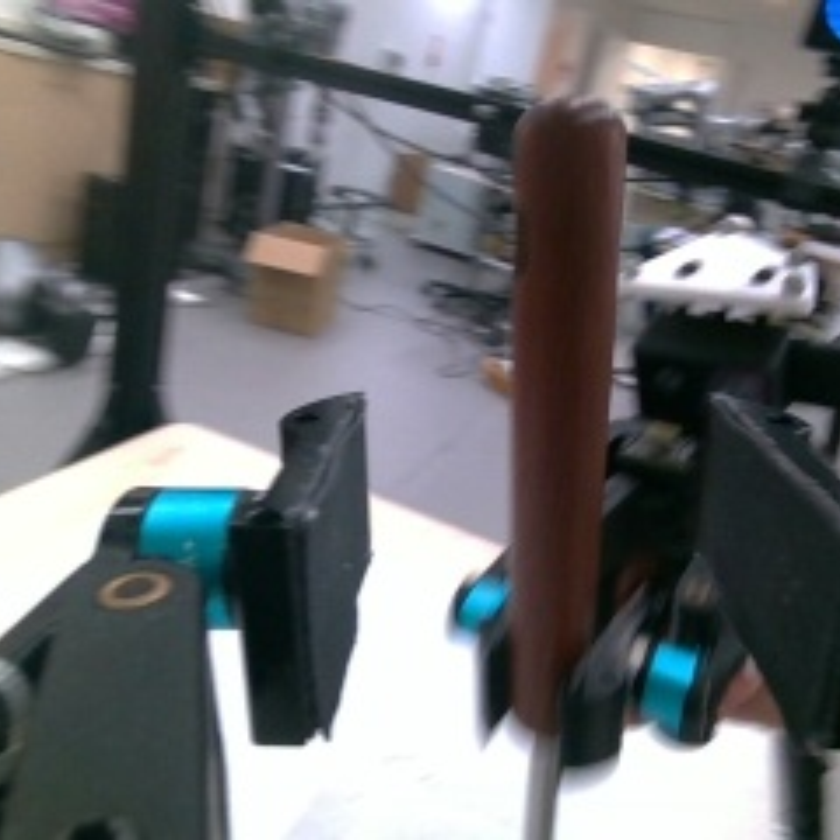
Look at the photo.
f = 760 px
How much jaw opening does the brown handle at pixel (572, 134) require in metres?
To grasp the brown handle at pixel (572, 134), the gripper must open about 0.015 m.
